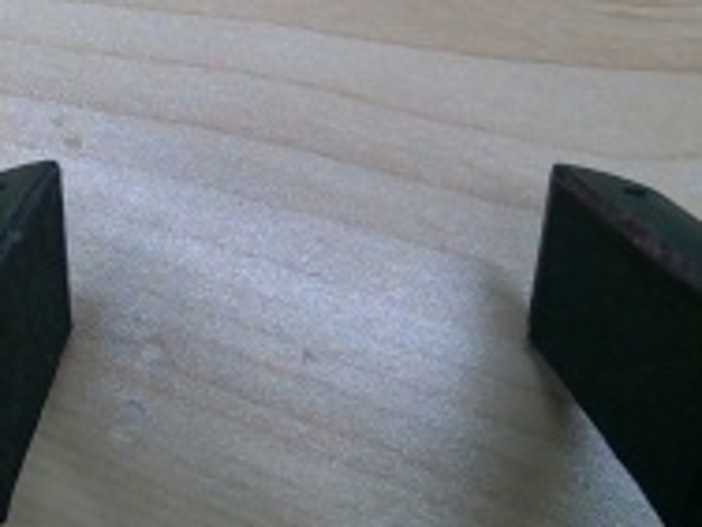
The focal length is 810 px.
<question>Which is nearer in depth, the spot at pixel x=289, y=413 or the spot at pixel x=614, y=106? Tell me briefly.</question>
<answer>the spot at pixel x=289, y=413</answer>
<question>Which is nearer in depth, the spot at pixel x=210, y=188 or the spot at pixel x=681, y=525? Tell me briefly.</question>
<answer>the spot at pixel x=681, y=525</answer>
<question>How much is the distance from the spot at pixel x=110, y=181 to the spot at pixel x=289, y=413? Tell me briefly.</question>
<answer>4.2 centimeters or so.</answer>
<question>How far away does the spot at pixel x=110, y=181 sit from the point where this was shot? Tell me briefly.</question>
<answer>About 11.2 centimeters.</answer>
<question>From the camera, how far is the spot at pixel x=166, y=241? Tell me briefly.</question>
<answer>The spot at pixel x=166, y=241 sits about 11.0 centimeters away.</answer>
<question>How far away does the spot at pixel x=207, y=439 sit from the point where this was shot? Tell me briefly.</question>
<answer>That's 10.0 centimeters.</answer>
